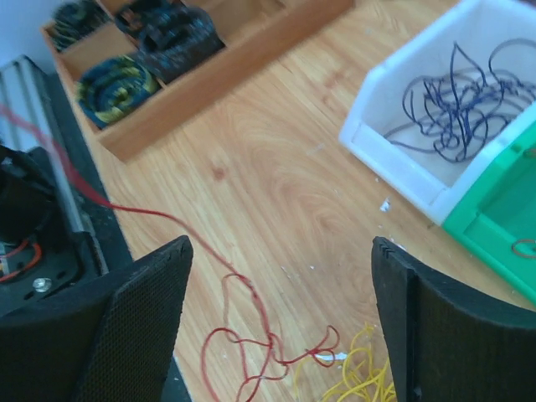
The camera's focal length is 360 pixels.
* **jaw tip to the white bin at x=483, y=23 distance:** 30 centimetres
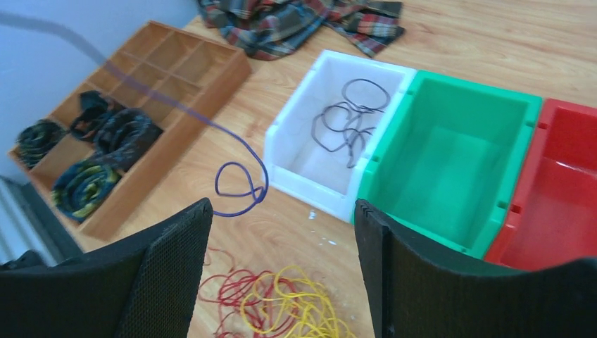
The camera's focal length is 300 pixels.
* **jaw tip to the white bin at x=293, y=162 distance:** 26 centimetres
